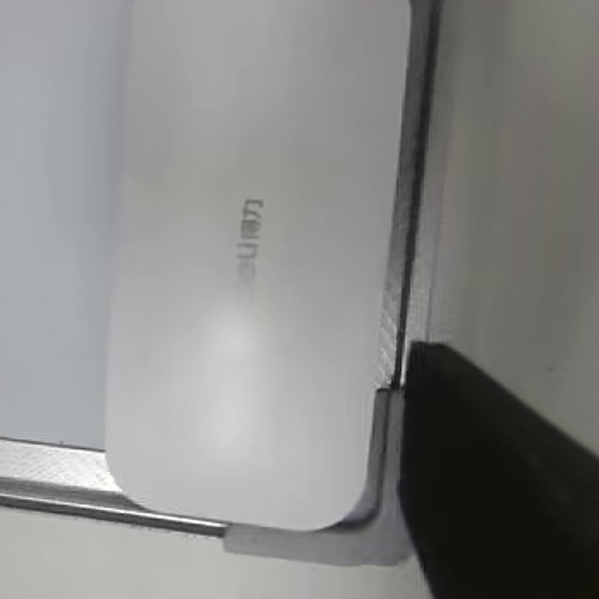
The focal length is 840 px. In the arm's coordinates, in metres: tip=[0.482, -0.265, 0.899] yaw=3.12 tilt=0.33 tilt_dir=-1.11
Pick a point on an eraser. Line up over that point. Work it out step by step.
Eraser: at (253, 235)
Spot straight below the gripper: (220, 291)
Offset right in the picture ≈ 0.008 m
Offset up in the picture ≈ 0.013 m
Picture right, in the arm's axes = (cos(yaw), sin(yaw)) = (cos(3.12), sin(3.12)) = (-1.000, 0.022)
Picture up, in the arm's axes = (-sin(yaw), cos(yaw)) = (-0.022, -1.000)
Move = offset right × picture right + offset up × picture up = 0.008 × (-1.000, 0.022) + 0.013 × (-0.022, -1.000) = (-0.008, -0.013) m
Target = tip + move = (0.482, -0.265) + (-0.008, -0.013) = (0.474, -0.278) m
Distance to move = √((-0.008)² + (-0.013)²) = 0.015 m
Lined up before moving (within 0.02 m)? 0.015 < 0.02, so yes
